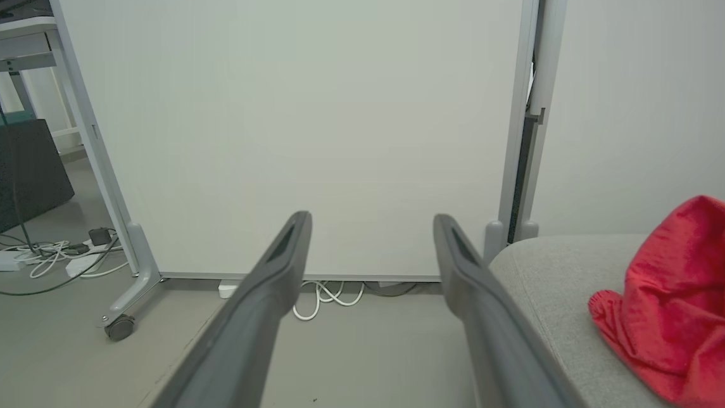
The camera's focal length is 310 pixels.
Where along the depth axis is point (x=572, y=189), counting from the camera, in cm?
Close to 67.7 cm.
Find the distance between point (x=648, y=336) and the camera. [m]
About 0.223 m from the camera.
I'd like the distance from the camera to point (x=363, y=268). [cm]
That's 83.1 cm.
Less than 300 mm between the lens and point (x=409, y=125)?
no
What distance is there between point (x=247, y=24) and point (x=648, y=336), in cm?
Roughly 75.9 cm in a straight line.
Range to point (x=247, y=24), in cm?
I'd estimate 62.2 cm.
